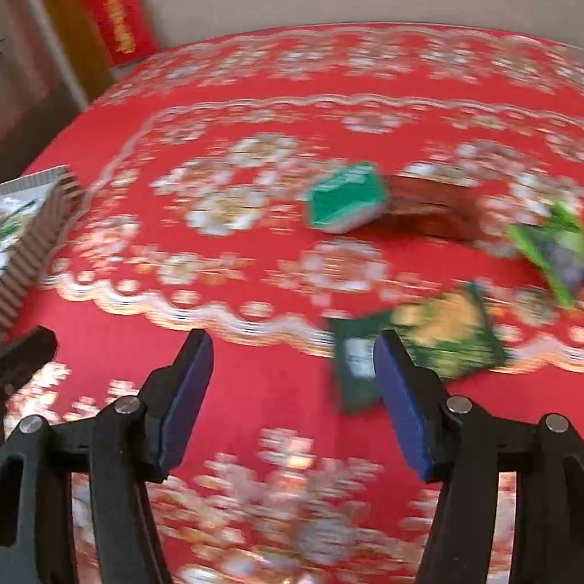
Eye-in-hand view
<question>The green square pack located at <345, 199> or the light green packet located at <558, 247>: which one is nearer the camera?</question>
<answer>the light green packet</answer>
<question>Please give distance of the brown-red packet located at <433, 202> from the light green packet located at <558, 247>. Report lengths in cm.</question>
<answer>8.4 cm</answer>
<question>How wide should I open the fingers to get around the green square pack located at <345, 199> (cm)?</question>
<answer>5.6 cm</answer>
<question>From this vantage point, how far off is the brown-red packet located at <433, 202> (cm)?</question>
<answer>20.3 cm</answer>
